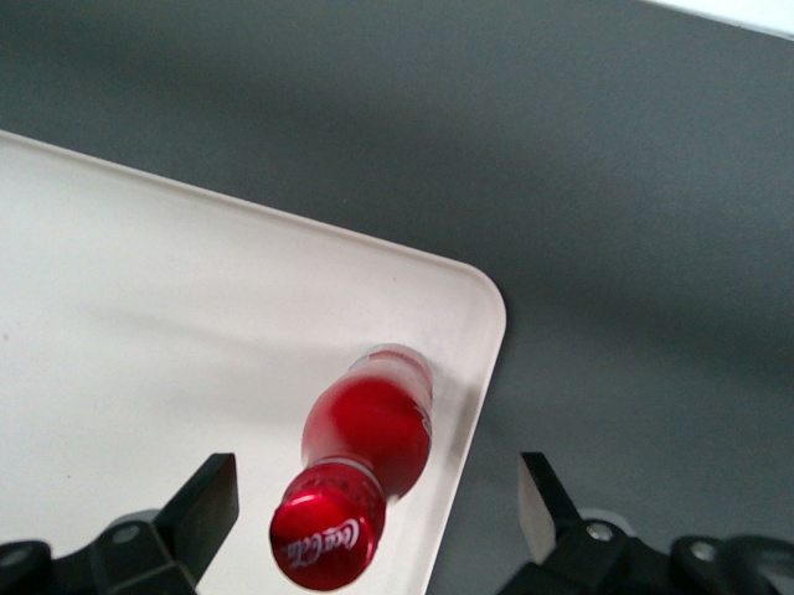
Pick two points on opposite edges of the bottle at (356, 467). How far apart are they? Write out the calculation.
Physical size ≈ 4.4 cm
Endpoints: (301, 440), (404, 491)
Size in pixels = sqrt((404 - 301)^2 + (491 - 440)^2) = 115 px
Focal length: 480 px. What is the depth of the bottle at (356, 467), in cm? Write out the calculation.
Depth = focal length * physical size / size in pixels = 480 * 4.4 / 115 = 18.4 cm
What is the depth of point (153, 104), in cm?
30.1
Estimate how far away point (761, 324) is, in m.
0.29
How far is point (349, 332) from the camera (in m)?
0.30
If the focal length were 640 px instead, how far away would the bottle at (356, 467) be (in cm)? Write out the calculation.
Depth = focal length * physical size / size in pixels = 640 * 4.4 / 115 = 24.5 cm
